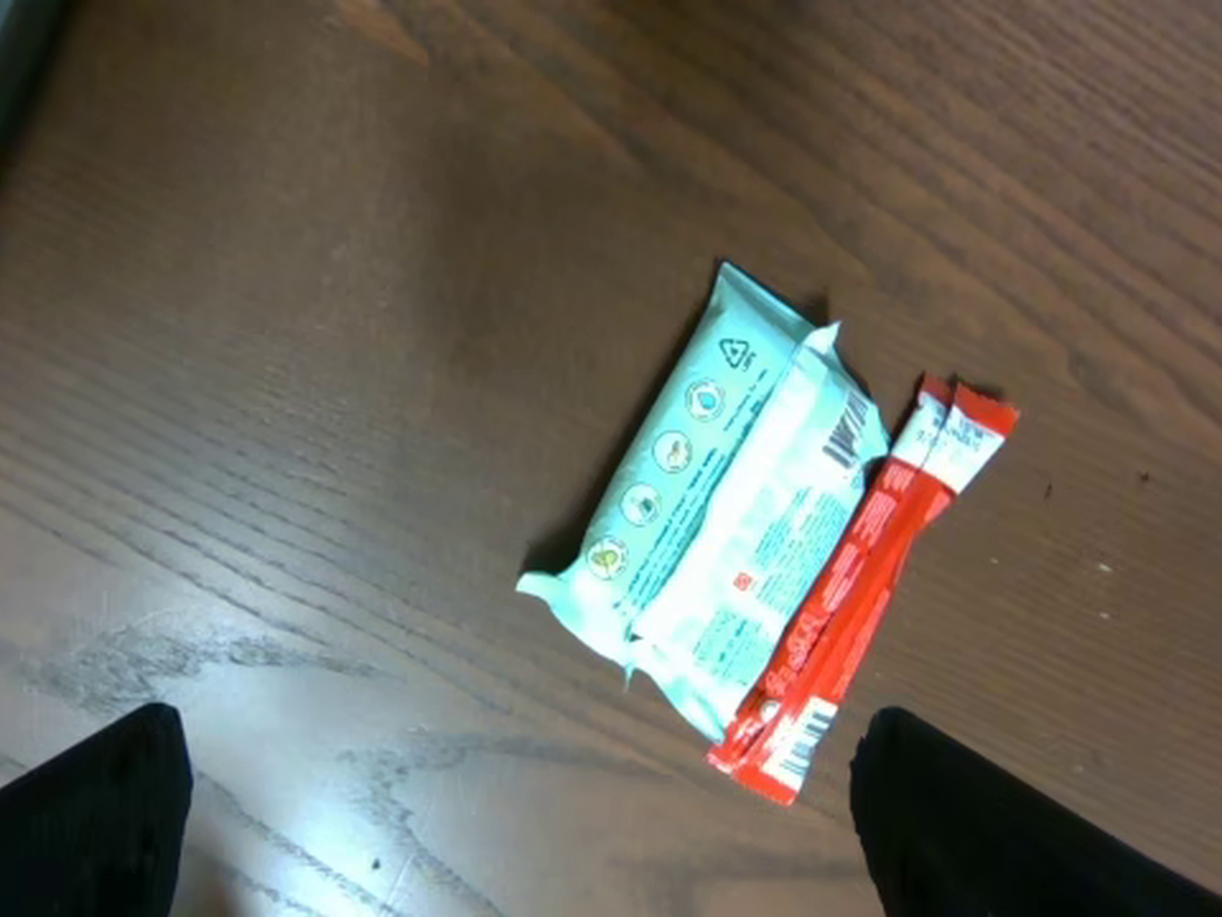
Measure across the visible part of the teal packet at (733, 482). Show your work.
Actual size ~ 12.8 cm
Opposite edges: (617, 664), (834, 325)
Size in pixels = sqrt((834 - 617)**2 + (664 - 325)**2) = 403 px
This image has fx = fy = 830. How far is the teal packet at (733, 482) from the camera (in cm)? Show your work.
Depth = focal length * actual size / size in pixels = 830 * 12.8 / 403 = 26.4 cm
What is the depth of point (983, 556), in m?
0.29
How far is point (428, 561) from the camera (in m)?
0.27
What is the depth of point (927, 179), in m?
0.28
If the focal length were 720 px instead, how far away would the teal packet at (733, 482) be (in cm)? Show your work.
Depth = focal length * actual size / size in pixels = 720 * 12.8 / 403 = 22.9 cm
